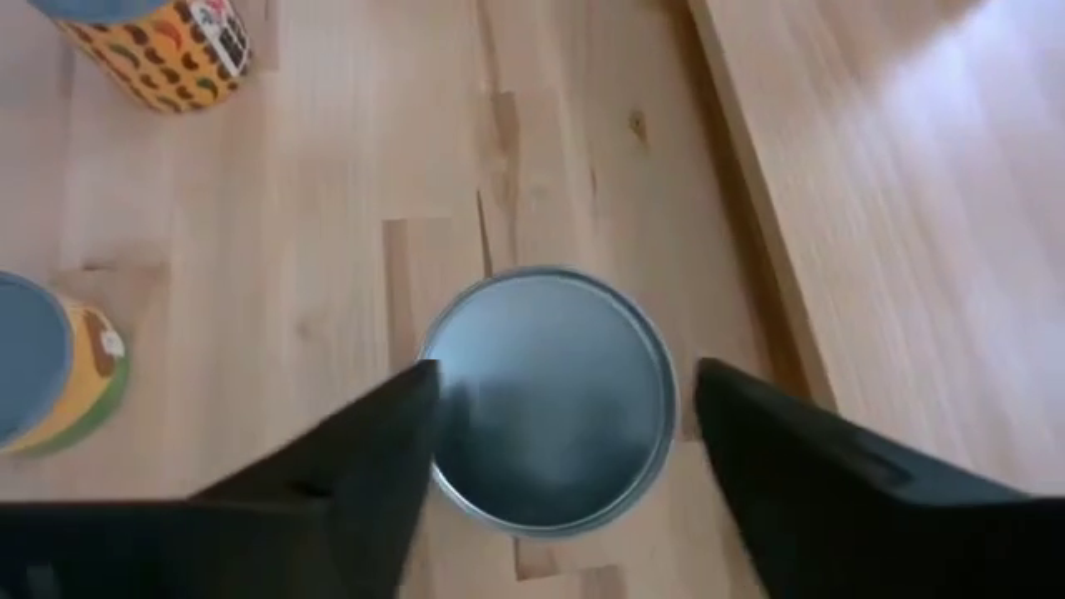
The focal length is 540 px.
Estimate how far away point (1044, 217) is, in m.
0.232
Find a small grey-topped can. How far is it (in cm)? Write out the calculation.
Position in the image: (556, 413)
Endpoints: (539, 268), (565, 536)
Size in the image = √((565 − 539)² + (536 − 268)²) = 269 px
Physical size ≈ 6.7 cm
Distance from the camera = focal length × physical size ÷ size in the image = 540 × 6.7 ÷ 269 = 13.4 cm
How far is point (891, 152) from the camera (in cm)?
23.2
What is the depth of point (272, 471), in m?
0.064
